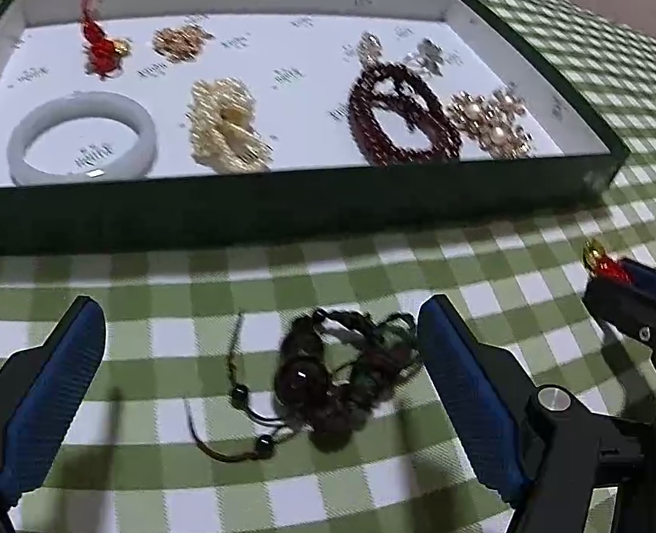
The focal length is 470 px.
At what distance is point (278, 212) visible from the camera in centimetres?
16.6

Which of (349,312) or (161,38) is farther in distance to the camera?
(161,38)

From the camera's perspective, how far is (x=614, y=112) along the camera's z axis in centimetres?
31.0

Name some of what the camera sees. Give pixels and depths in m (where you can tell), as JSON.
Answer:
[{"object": "white bangle", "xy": [81, 144]}, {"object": "dark green tray", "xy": [262, 214], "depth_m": 0.164}, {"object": "dark braided cord bracelet", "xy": [334, 376]}]

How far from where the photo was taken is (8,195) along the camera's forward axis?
12.5 centimetres

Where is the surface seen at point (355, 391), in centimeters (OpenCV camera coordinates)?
(0.9, 3.7, 13.7)

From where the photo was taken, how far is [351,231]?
0.188 m

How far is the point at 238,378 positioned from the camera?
0.472 feet

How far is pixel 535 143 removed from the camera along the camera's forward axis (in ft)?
0.829

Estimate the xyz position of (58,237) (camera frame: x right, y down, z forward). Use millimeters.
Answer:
(-94, -7, 148)

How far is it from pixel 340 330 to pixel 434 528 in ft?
0.243

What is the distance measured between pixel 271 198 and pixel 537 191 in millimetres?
125

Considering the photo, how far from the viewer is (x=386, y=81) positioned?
261 mm

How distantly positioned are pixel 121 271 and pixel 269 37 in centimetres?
19.2

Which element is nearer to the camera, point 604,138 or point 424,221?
point 424,221

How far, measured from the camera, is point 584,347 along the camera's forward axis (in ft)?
0.569

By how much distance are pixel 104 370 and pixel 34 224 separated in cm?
5.6
